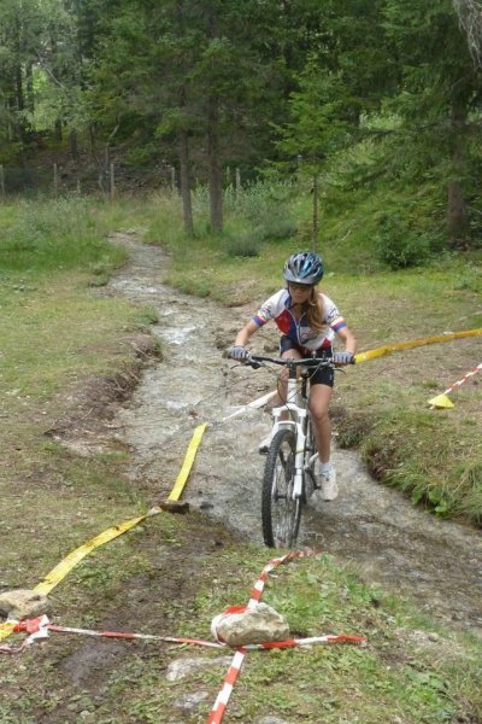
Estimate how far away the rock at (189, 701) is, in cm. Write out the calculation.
Endpoints: (176, 708), (206, 691)
True size ≈ 13.6 cm
Size in the image = √((206 - 176)² + (708 - 691)²) = 34 px
Focal length ≈ 790 px
Depth = focal length × true size / size in the image = 790 × 13.6 / 34 = 316.0 cm
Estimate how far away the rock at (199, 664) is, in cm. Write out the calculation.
Endpoints: (166, 676), (230, 657)
True size ≈ 28.5 cm
Size in the image = √((230 - 166)² + (676 - 657)²) = 67 px
Depth = focal length × true size / size in the image = 790 × 28.5 / 67 = 336.0 cm
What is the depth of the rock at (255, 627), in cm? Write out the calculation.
Endpoints: (210, 631), (286, 620)
True size ≈ 34.2 cm
Size in the image = √((286 - 210)² + (631 - 620)²) = 77 px
Depth = focal length × true size / size in the image = 790 × 34.2 / 77 = 350.9 cm
